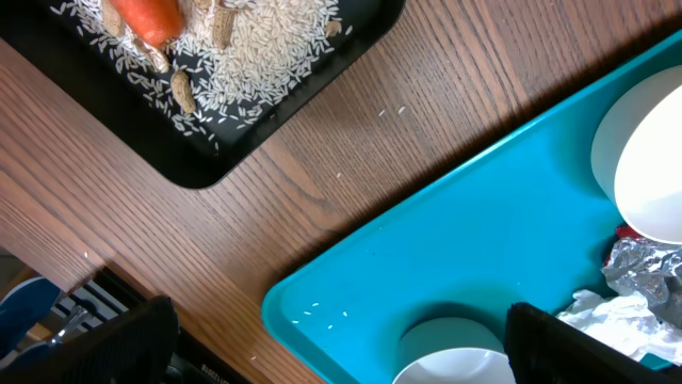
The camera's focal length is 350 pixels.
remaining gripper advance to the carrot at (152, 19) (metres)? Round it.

0.14 m more.

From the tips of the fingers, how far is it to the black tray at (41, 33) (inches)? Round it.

The fingertips are 10 in from the black tray at (41, 33).

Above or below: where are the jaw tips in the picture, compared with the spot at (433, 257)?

In the picture, the jaw tips are below the spot at (433, 257).

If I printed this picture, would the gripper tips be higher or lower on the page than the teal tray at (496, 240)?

The gripper tips are lower in the picture.

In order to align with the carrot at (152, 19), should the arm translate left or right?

For the carrot at (152, 19), it's left.

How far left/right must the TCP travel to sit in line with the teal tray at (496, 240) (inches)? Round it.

5 in right, approximately.

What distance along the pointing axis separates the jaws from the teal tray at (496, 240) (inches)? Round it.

7 in.

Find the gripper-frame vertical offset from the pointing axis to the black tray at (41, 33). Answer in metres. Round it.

The up/down move of the end effector in its own frame that lines it up with the black tray at (41, 33) is 0.07 m up.

